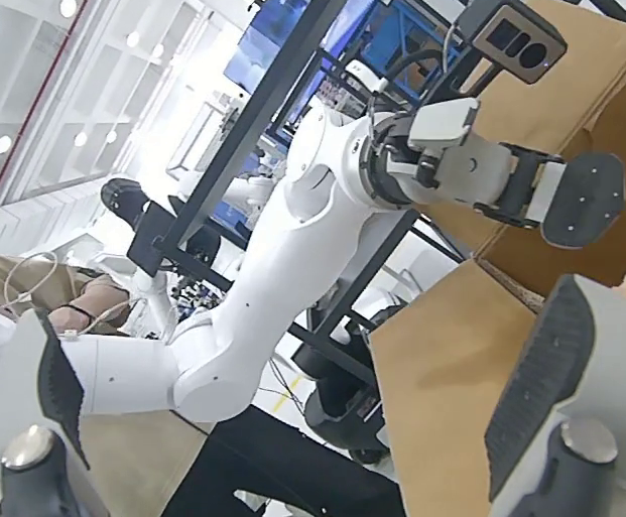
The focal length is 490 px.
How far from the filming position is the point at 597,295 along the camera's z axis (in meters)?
0.089

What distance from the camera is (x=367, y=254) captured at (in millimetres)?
953

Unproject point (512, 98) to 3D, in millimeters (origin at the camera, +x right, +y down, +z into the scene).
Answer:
(192, -151, 474)

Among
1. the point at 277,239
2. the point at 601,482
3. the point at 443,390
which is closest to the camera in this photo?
the point at 601,482

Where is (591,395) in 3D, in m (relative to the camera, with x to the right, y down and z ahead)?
(0.044, 0.023, 0.077)

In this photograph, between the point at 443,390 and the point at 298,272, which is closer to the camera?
the point at 443,390

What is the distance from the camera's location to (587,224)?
28.3 cm

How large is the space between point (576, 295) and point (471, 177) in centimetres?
22.9

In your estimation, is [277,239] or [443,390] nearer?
[443,390]

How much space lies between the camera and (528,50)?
1.055 feet

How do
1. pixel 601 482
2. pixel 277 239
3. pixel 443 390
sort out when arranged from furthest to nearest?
pixel 277 239 → pixel 443 390 → pixel 601 482

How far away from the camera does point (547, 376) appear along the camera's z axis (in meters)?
0.088

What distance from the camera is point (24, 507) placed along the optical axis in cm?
7.0

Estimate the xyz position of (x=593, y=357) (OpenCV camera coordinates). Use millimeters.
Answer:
(45, 17, 78)

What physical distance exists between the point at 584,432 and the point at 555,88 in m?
0.442

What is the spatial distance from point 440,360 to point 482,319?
4.3 cm

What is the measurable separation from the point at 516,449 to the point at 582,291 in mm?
32

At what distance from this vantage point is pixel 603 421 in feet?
0.249

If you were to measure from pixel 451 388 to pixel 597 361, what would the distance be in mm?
267

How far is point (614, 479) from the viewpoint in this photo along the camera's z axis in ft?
0.226

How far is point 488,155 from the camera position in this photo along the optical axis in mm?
308

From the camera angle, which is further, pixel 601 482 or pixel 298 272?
pixel 298 272

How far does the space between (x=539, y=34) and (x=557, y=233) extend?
5.27 inches
